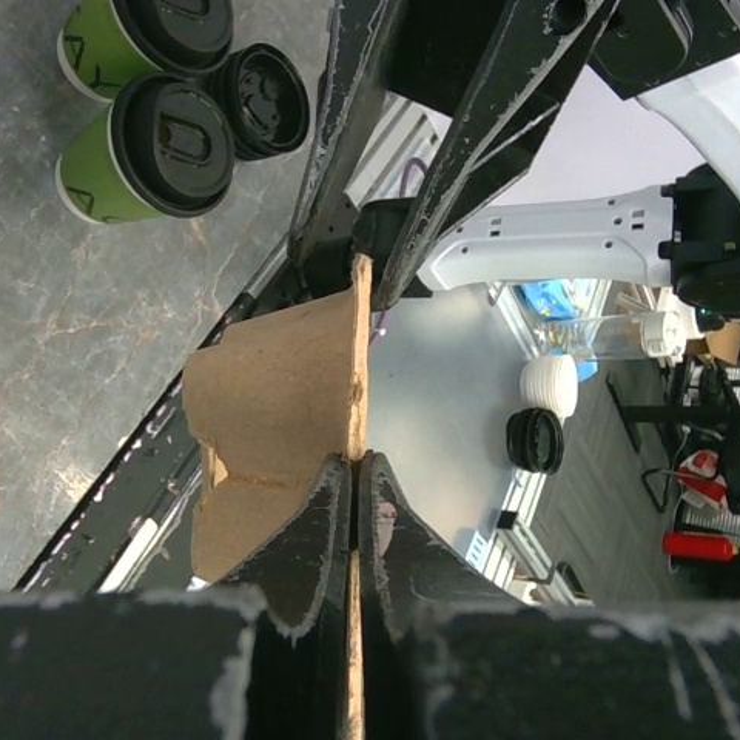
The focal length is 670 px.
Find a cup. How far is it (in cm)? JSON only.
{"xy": [147, 162], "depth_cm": 39.8}
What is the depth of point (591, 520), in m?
3.12
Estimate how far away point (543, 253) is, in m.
0.51
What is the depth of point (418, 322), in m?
0.80
